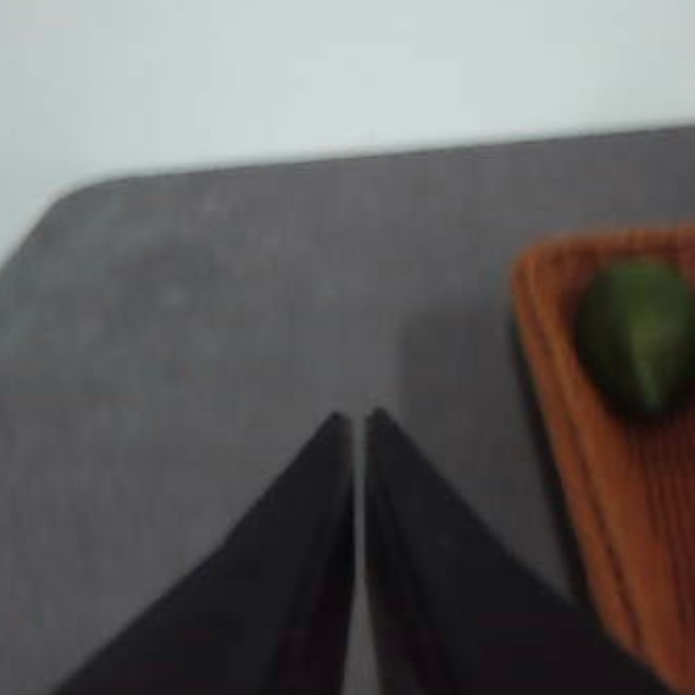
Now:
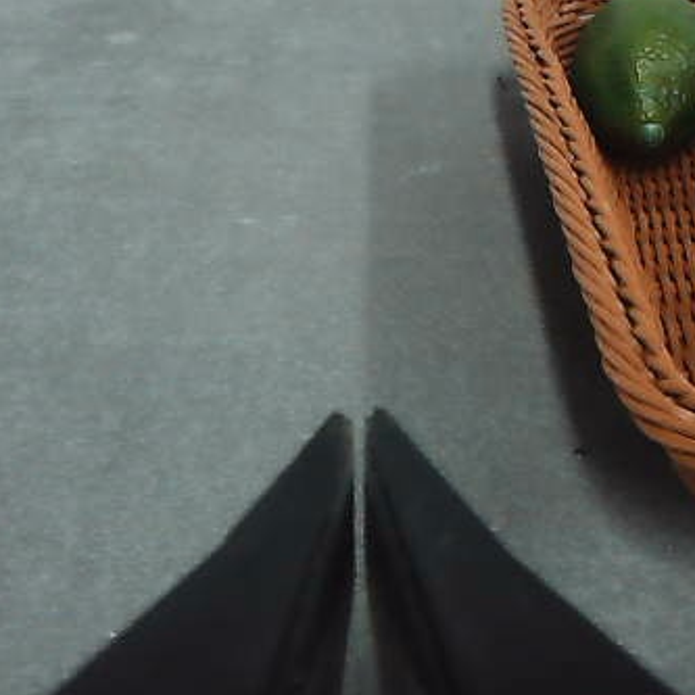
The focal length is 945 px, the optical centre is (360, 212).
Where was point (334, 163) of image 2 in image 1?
hidden
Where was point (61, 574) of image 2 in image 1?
out of view
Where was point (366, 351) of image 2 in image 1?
hidden
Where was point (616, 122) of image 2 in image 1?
[618, 389]
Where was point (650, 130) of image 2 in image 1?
[649, 401]
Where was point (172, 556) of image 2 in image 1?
out of view
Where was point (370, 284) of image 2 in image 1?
hidden
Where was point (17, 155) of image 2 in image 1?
[88, 435]
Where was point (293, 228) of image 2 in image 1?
hidden
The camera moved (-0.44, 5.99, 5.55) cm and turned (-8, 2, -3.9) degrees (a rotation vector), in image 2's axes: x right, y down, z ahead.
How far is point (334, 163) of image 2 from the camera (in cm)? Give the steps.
Match in image 1: hidden, so can't triangulate
Depth by eye ≈ 41.0 cm
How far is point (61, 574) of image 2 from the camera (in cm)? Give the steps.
Match in image 1: out of view, so can't triangulate
Depth by eye ≈ 24.1 cm
